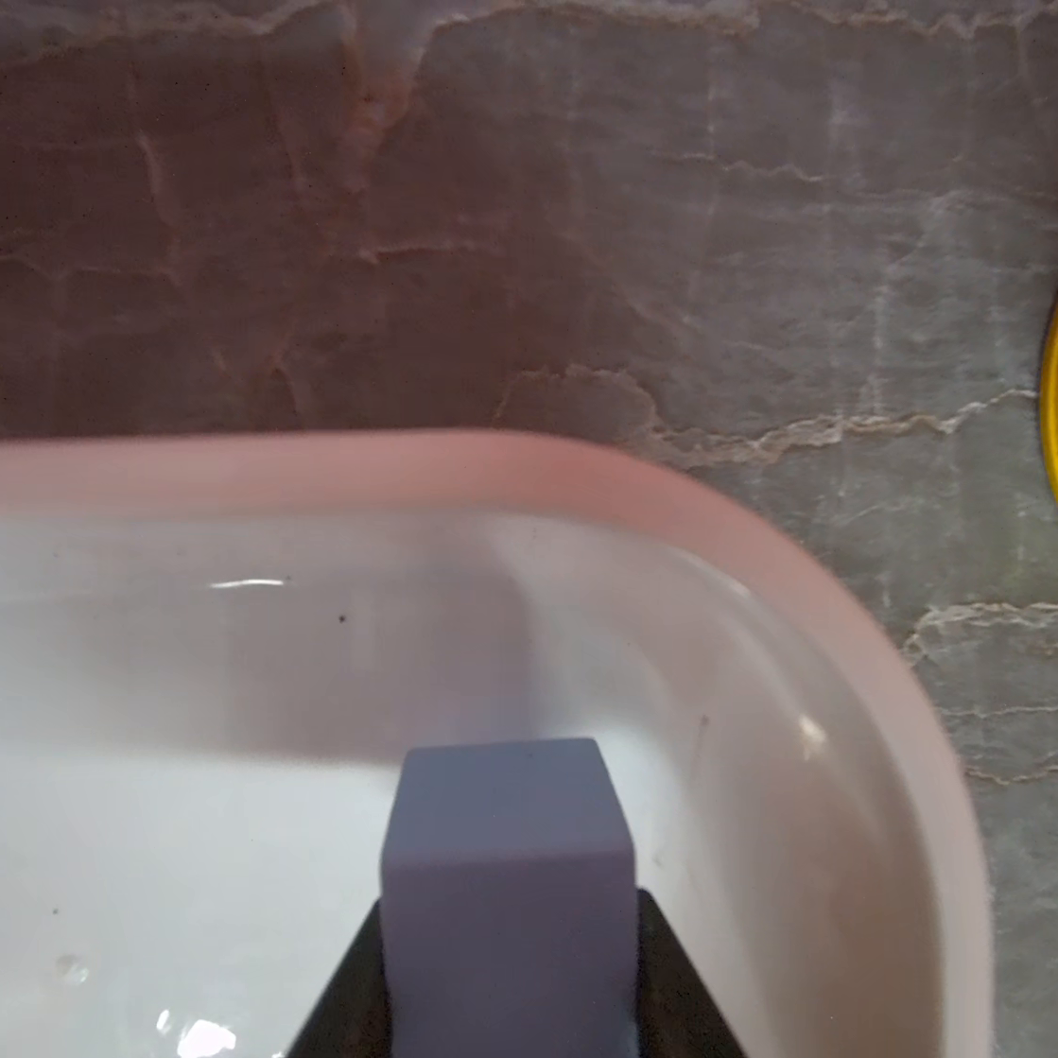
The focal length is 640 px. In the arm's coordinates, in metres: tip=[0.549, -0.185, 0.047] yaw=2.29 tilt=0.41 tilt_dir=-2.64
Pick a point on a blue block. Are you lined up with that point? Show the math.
Blue block: pixel (511, 915)
Going straight down, the gripper lands at: (514, 922)
Offset right in the picture ≈ -0.002 m
Offset up in the picture ≈ 0.013 m
Picture right, in the arm's axes = (cos(yaw), sin(yaw)) = (cos(2.29), sin(2.29)) = (-0.659, 0.752)
Picture up, in the arm's axes = (-sin(yaw), cos(yaw)) = (-0.752, -0.659)
Move = offset right × picture right + offset up × picture up = -0.002 × (-0.659, 0.752) + 0.013 × (-0.752, -0.659) = (-0.008, -0.010) m
New position = tip + move = (0.549, -0.185) + (-0.008, -0.010) = (0.541, -0.195) m
Distance to move = √((-0.008)² + (-0.010)²) = 0.013 m
Lined up (within 0.02 m)? 0.013 < 0.02, so yes
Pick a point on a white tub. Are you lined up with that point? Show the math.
White tub: pixel (26, 702)
Going straight down, the gripper lands at: (514, 922)
Offset right in the picture ≈ -0.083 m
Offset up in the picture ≈ 0.027 m
Picture right, in the arm's axes = (cos(yaw), sin(yaw)) = (cos(2.29), sin(2.29)) = (-0.659, 0.752)
Picture up, in the arm's axes = (-sin(yaw), cos(yaw)) = (-0.752, -0.659)
Move = offset right × picture right + offset up × picture up = -0.083 × (-0.659, 0.752) + 0.027 × (-0.752, -0.659) = (0.034, -0.080) m
New position = tip + move = (0.549, -0.185) + (0.034, -0.080) = (0.583, -0.265) m
Distance to move = √(0.034² + (-0.080)²) = 0.087 m
Lined up (within 0.02 m)? 0.087 ≥ 0.02, so no
